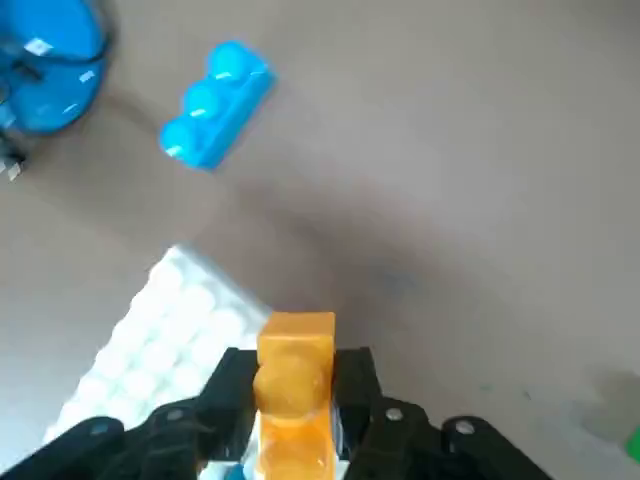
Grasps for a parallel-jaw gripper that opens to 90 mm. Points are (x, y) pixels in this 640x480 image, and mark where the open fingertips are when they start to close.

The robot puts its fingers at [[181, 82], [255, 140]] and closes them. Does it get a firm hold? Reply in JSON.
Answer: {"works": true}

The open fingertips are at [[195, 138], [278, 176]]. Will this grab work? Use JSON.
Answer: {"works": false, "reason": "finger_hits_object"}

